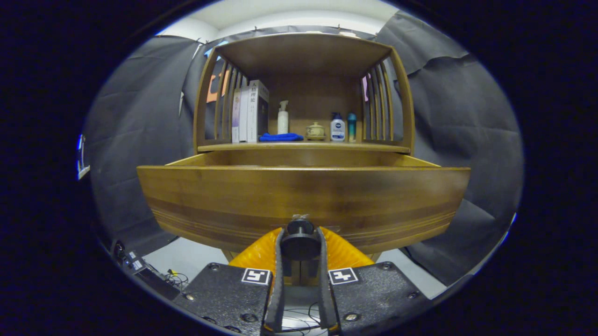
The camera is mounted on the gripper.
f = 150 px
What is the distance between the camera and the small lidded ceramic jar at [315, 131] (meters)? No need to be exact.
about 0.57 m
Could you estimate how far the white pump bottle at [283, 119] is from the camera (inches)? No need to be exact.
about 23 in
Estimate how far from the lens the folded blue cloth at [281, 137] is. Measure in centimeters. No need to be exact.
about 52 cm
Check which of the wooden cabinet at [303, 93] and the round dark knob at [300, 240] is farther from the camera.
the wooden cabinet
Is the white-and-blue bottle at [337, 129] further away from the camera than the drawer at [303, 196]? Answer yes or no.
yes
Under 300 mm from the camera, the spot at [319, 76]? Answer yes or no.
no
